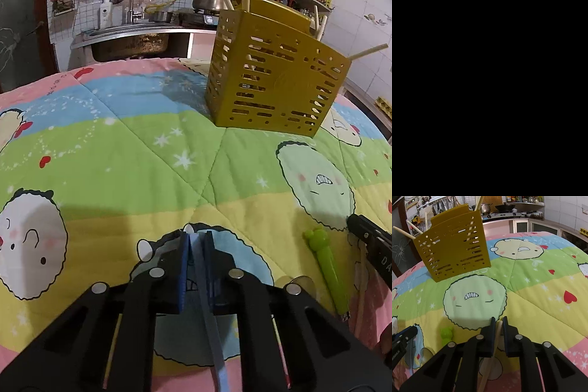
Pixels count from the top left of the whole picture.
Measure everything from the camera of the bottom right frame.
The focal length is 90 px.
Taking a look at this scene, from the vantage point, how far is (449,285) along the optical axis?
18.4 cm

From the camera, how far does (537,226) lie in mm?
960

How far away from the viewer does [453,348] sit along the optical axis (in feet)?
0.209

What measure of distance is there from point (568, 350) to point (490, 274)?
186mm

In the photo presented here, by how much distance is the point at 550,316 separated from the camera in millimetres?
104

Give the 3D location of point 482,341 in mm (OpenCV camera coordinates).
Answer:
(-8, 42, 75)

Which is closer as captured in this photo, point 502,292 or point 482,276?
point 502,292

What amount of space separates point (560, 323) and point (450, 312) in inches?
6.54

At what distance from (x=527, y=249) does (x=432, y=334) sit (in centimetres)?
28.4

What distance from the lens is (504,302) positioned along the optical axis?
0.136m

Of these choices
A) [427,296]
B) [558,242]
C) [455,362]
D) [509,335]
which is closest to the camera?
[455,362]

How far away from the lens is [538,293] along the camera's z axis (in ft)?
0.428

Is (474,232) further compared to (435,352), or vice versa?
(474,232)

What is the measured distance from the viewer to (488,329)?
3.70 inches

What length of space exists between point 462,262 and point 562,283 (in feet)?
0.668

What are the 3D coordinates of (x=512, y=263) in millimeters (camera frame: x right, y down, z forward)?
(49, -68, 190)

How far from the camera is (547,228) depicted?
84.6cm
